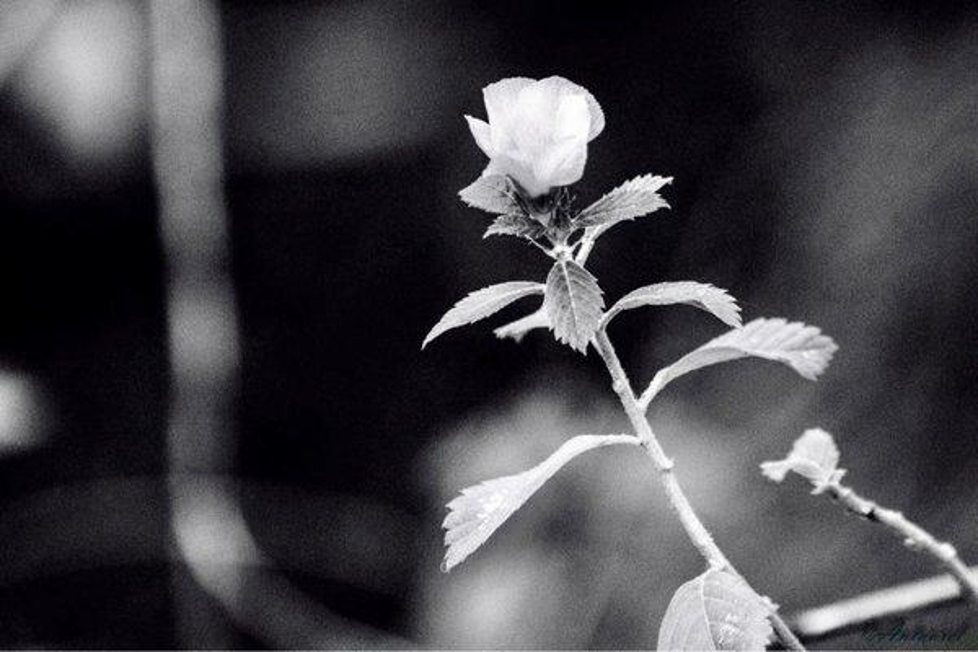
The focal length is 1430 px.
What's the grasp width for the white flower?
A. 1.2 inches
B. 2.3 inches
Answer: A
What is the distance between the camera and the serrated leaf near (507,497)?
A. 28.4 inches
B. 13.8 inches
C. 6.7 inches
Answer: B
How long is the serrated leaf near (507,497) please?
A. 3.2 inches
B. 2.1 inches
Answer: B
How far do you reckon the white flower near (537,131) is from the serrated leaf near (507,497)?
A. 26.3 inches
B. 3.6 inches
C. 13.5 inches
D. 7.0 inches
Answer: B
Depth estimate for the white flower, please.
A. 3.7 inches
B. 12.7 inches
C. 5.6 inches
D. 8.4 inches
Answer: B
